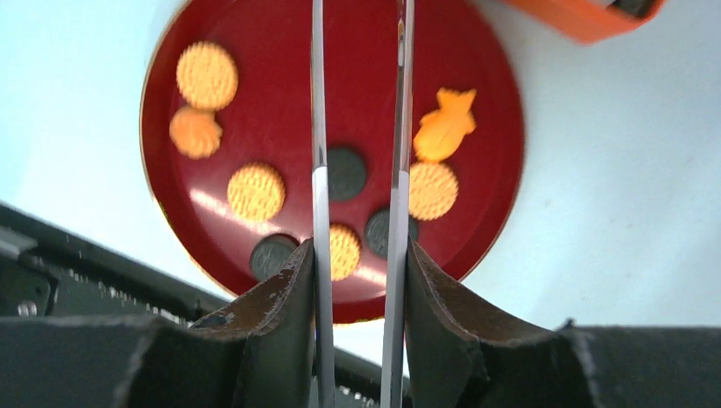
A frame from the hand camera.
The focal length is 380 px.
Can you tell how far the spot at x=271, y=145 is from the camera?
about 12 inches
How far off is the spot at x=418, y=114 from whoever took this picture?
about 12 inches
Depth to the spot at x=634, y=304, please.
about 13 inches
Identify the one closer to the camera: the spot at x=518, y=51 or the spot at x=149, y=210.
the spot at x=518, y=51
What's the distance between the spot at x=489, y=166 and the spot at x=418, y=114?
about 3 inches
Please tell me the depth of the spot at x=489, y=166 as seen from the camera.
about 12 inches
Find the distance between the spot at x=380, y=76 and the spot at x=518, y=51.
about 4 inches
